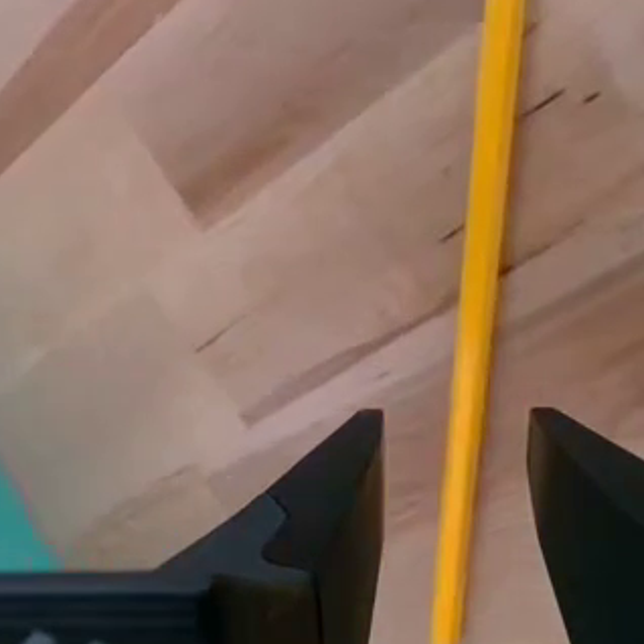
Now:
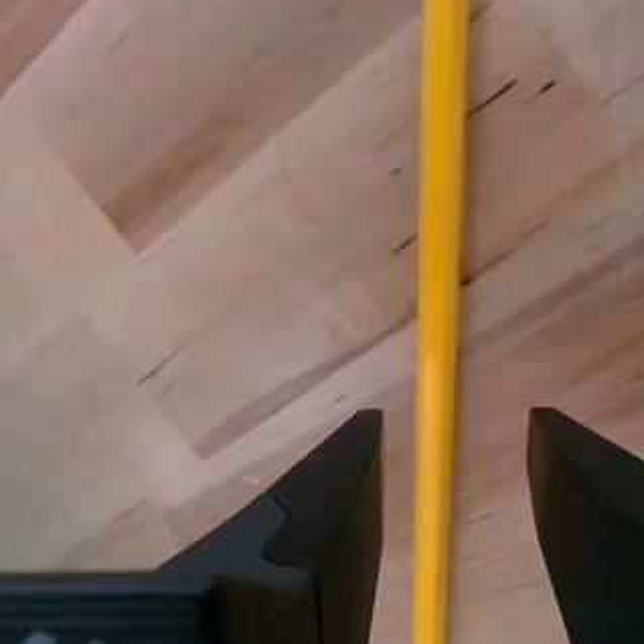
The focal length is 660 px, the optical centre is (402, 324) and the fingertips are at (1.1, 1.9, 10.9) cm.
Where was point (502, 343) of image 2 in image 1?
[536, 331]
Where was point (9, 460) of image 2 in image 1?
[68, 420]
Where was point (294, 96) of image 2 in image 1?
[360, 95]
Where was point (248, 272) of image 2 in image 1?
[305, 253]
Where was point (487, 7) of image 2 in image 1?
[541, 22]
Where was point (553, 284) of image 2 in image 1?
[587, 278]
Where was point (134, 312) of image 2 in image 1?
[196, 285]
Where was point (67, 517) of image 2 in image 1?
[117, 477]
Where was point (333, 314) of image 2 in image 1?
[381, 295]
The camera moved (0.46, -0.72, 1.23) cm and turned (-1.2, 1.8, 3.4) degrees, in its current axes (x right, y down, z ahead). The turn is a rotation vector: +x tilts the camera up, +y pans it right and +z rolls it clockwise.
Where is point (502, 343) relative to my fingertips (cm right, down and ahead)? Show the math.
Same point in image 1: (536, 331)
Lens distortion: small
Without the rotation = (536, 331) rotated by (1.2, -1.8, -3.4) degrees = (514, 310)
Shift in y = 310 − 343 = -33 px
Pixels from centre = 310 − 324 = -14 px
Depth = (focal length × move down − pixels from centre × move ahead) / shift = (660 × (-0.72) − (-14) × 1.23) / (-33) = (-475.2 − (-17.22)) / (-33) = -457.98 / (-33) = 13.9 cm
Right of the camera = (x − centre x) × depth / focal length = (502 − 402) × 13.9 / 660 = 2.1 cm
Down from the camera = (y − centre y) × depth / focal length = (343 − 324) × 13.9 / 660 = 0.4 cm
Offset = (right, down, depth) − fingertips = (2.1, 0.4, 13.9) − (1.1, 1.9, 10.9) = (1.0, -1.5, 3.0) cm
Between the fingers? no
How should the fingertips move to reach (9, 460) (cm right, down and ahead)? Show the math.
Same point in image 1: (68, 420)
Lens distortion: small
Without the rotation = (68, 420) rotated by (1.2, -1.8, -3.4) degrees = (49, 428)
Shift in x = 49 − 9 = 40 px
Pixels from centre = 49 − 402 = -353 px
Depth = (focal length × move right − pixels from centre × move ahead) / shift = (660 × 0.46 − (-353) × 1.23) / 40 = (303.6 − (-434.19)) / 40 = 737.79 / 40 = 18.4 cm
Right of the camera = (x − centre x) × depth / focal length = (9 − 402) × 18.4 / 660 = -11.0 cm
Down from the camera = (y − centre y) × depth / focal length = (460 − 324) × 18.4 / 660 = 3.8 cm
Offset = (right, down, depth) − fingertips = (-11.0, 3.8, 18.4) − (1.1, 1.9, 10.9) = (-12.1, 1.9, 7.5) cm
Between the fingers? no
